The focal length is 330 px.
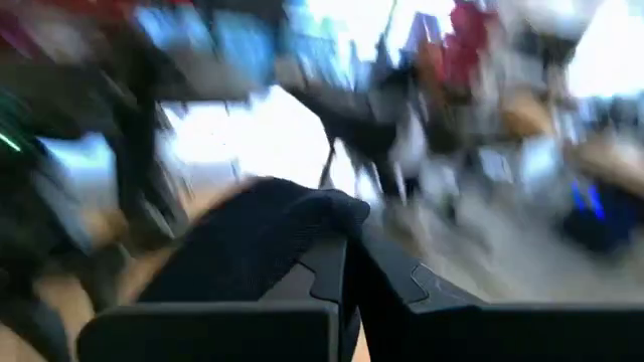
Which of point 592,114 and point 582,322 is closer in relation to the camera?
point 582,322

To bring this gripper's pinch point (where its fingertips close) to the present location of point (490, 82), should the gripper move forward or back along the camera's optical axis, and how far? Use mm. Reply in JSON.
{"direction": "forward", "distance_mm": 1830}

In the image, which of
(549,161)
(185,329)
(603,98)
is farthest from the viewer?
(549,161)

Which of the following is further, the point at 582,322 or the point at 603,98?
the point at 603,98

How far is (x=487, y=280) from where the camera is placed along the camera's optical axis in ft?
6.842

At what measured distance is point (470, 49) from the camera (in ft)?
6.354

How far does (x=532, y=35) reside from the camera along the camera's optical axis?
2141 millimetres

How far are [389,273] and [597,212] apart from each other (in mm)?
3326

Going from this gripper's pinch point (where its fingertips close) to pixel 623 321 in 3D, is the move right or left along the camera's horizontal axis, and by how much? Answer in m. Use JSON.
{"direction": "right", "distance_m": 0.022}

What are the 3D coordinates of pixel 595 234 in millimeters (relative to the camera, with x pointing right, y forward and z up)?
(2231, 2619, -426)

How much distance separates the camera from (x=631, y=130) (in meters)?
2.305

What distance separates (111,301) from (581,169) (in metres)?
3.159

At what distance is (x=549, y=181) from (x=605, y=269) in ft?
2.465

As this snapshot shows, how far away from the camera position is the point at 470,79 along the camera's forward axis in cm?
193.3

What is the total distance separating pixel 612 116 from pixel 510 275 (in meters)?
1.363

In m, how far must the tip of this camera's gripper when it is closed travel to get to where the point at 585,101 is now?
2.967

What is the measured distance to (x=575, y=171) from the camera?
100.12 inches

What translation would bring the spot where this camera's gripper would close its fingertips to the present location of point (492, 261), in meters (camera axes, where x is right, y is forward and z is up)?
(1.183, 2.132, -0.532)

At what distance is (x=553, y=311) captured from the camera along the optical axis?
0.036 meters

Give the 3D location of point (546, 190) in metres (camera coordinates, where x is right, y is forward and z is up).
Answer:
(1.882, 2.684, -0.070)

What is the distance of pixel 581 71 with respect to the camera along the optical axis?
2.289 meters

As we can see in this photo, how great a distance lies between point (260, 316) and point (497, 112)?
2.237 m

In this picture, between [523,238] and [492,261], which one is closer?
[492,261]

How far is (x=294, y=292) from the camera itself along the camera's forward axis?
62 mm

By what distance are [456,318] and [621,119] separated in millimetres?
3139

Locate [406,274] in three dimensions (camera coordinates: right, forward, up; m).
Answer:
(0.018, 0.069, -0.019)

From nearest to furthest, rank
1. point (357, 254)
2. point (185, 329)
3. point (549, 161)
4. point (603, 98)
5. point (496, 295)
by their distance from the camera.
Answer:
1. point (185, 329)
2. point (357, 254)
3. point (496, 295)
4. point (603, 98)
5. point (549, 161)
